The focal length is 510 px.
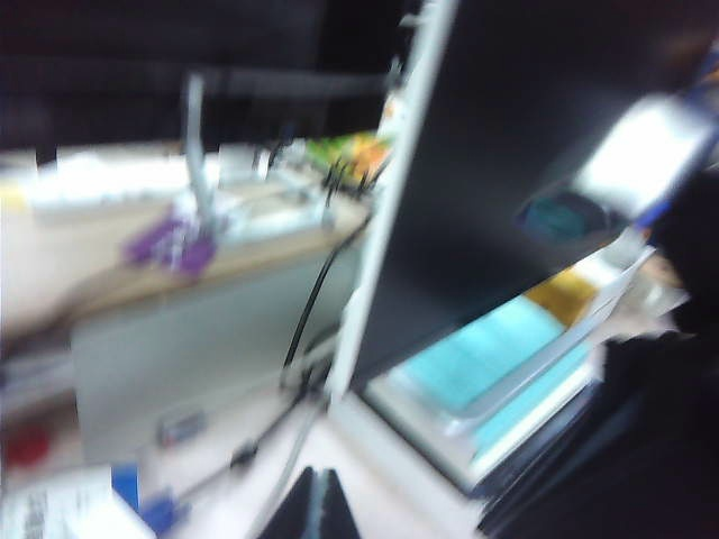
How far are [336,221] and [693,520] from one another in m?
0.562

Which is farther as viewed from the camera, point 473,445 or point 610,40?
point 473,445

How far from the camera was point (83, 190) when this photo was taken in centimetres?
60.3

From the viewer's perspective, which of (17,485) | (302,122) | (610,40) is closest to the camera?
(610,40)

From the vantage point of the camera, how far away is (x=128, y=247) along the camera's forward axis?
0.526 meters

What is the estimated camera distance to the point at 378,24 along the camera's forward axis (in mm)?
648

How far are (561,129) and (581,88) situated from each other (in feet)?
0.099

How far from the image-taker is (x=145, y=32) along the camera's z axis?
468 millimetres

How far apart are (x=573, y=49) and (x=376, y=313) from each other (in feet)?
0.687

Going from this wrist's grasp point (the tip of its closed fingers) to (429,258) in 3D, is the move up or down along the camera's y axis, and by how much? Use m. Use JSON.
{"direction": "up", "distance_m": 0.046}

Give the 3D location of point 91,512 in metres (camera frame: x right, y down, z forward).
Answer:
(-0.213, 0.186, 0.393)

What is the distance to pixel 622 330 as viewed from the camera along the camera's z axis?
0.873 m

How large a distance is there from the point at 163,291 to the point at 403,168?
29.7cm

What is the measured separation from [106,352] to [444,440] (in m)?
0.304

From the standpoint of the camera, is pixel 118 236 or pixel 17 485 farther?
pixel 118 236

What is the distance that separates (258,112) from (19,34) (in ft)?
0.800

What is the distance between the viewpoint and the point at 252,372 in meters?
0.543

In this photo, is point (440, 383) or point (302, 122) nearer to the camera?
point (440, 383)

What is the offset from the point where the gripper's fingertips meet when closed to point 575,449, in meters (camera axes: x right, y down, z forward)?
(0.075, 0.019, 0.068)

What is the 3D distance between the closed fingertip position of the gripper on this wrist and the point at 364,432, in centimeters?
45.9

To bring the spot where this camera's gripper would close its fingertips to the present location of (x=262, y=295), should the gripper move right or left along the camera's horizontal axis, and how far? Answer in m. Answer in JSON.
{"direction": "left", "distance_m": 0.094}

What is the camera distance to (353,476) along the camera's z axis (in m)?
0.514

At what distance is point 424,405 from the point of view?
483mm

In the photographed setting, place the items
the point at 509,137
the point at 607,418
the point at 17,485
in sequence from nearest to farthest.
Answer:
the point at 607,418
the point at 509,137
the point at 17,485

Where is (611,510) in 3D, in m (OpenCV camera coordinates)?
(0.074, 0.073, 0.156)

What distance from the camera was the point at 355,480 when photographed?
511mm

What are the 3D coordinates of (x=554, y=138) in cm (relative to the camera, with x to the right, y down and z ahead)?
(13.6, -9.7, 37.5)
